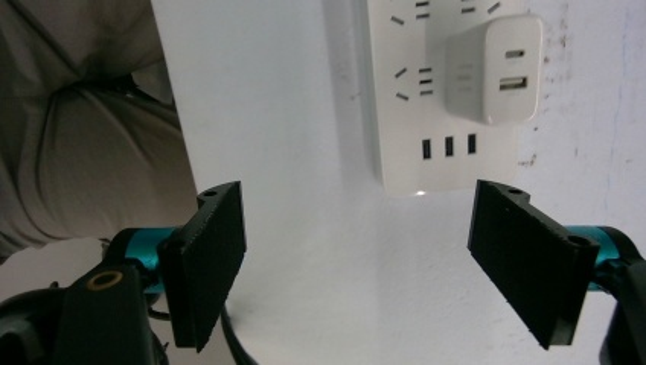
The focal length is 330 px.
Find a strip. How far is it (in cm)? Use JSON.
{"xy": [415, 145], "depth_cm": 20.4}
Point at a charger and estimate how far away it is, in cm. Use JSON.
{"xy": [494, 69], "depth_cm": 14.5}
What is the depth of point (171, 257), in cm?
6.6
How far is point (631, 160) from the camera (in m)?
0.234
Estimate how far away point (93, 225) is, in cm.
38.0
